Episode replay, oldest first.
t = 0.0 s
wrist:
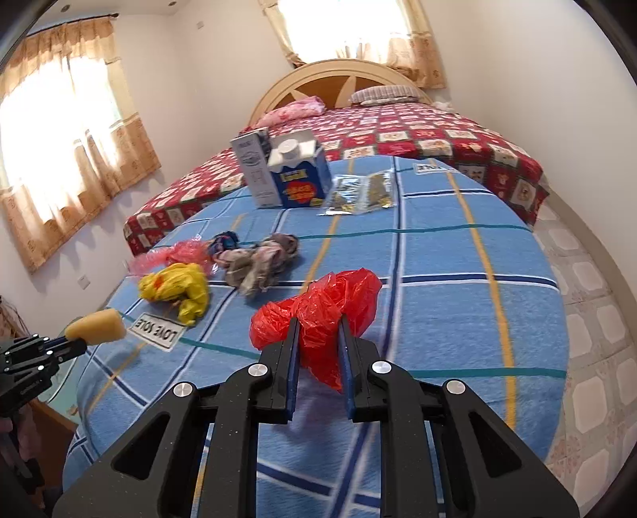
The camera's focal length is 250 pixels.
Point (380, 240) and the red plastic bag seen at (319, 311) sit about 148 millimetres from each other.
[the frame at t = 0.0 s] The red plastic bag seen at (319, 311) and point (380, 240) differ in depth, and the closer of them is the red plastic bag seen at (319, 311).
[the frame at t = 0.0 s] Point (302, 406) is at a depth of 128 millimetres.
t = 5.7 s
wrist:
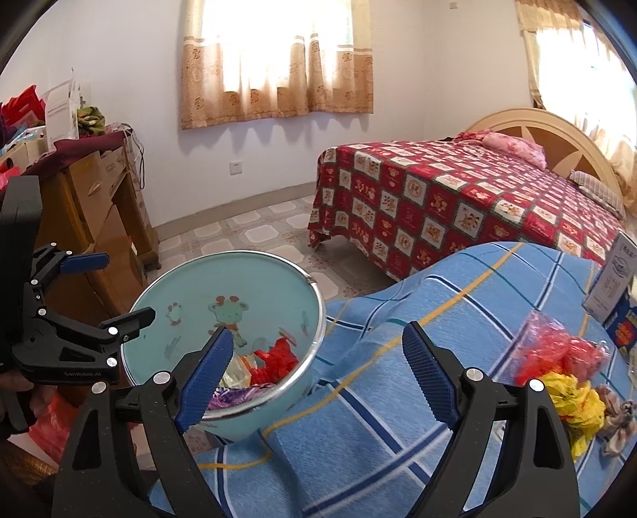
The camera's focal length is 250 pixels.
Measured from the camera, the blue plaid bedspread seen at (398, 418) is 126 millimetres away.
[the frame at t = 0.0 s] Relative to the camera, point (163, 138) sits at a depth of 1889 millimetres.
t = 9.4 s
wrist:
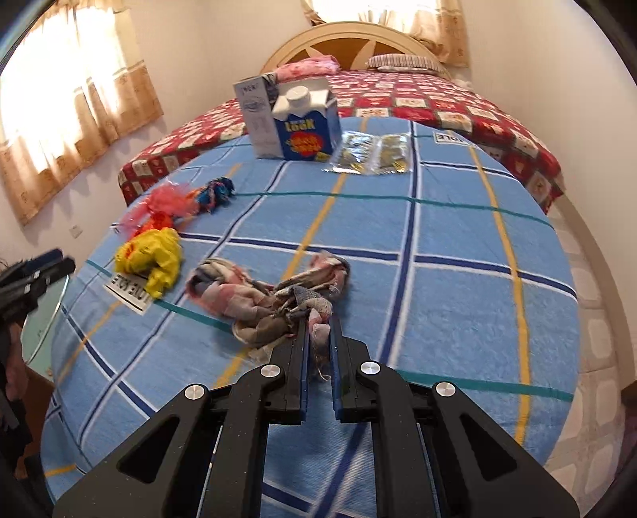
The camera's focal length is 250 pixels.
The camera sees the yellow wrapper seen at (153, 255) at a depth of 182 millimetres.
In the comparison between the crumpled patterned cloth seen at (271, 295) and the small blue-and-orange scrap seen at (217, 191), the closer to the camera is the crumpled patterned cloth.
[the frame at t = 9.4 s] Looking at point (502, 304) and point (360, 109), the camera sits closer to point (502, 304).
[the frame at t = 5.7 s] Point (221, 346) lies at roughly 98 millimetres from the camera.
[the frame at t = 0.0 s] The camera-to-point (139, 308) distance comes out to 261 millimetres.
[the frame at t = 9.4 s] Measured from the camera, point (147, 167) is 767 millimetres away.
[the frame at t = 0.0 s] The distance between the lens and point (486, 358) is 111 millimetres.
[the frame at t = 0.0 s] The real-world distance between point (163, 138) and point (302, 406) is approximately 2672 millimetres.
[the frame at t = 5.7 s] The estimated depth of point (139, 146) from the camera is 1062 millimetres.
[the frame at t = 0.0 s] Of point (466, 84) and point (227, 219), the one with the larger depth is point (466, 84).
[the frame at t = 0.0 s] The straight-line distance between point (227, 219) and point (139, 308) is 206 millimetres.
